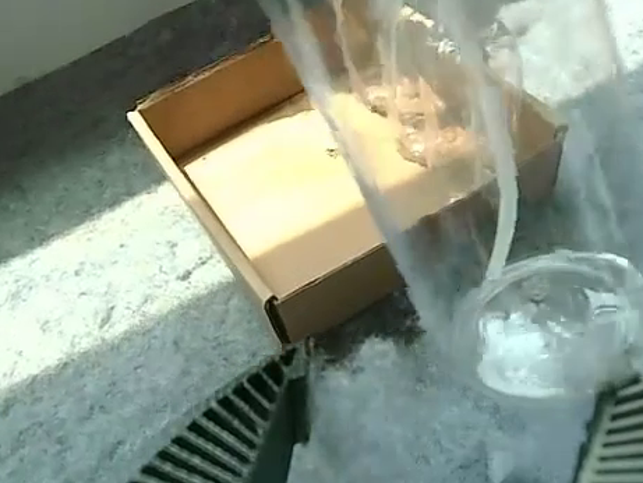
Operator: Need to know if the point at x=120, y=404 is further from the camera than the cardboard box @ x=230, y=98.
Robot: No.
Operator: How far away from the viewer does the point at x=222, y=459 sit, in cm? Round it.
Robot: 10
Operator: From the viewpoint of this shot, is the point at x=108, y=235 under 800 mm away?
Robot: Yes.
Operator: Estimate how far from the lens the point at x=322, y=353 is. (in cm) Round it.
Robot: 27
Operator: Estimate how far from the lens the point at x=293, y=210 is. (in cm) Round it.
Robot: 33
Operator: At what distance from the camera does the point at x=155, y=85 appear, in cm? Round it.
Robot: 42
